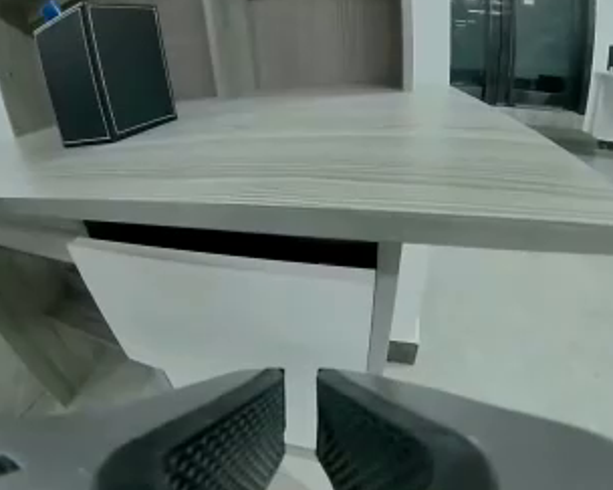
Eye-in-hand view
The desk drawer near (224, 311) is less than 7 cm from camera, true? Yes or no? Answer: No.
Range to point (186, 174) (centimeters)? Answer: Approximately 12.8 cm.
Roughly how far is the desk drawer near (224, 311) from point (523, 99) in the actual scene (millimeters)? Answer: Approximately 3524 mm.
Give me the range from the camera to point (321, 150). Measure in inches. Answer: Approximately 5.5 in.
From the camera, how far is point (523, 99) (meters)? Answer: Approximately 2.494 m.
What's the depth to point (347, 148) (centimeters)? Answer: Approximately 14.1 cm.
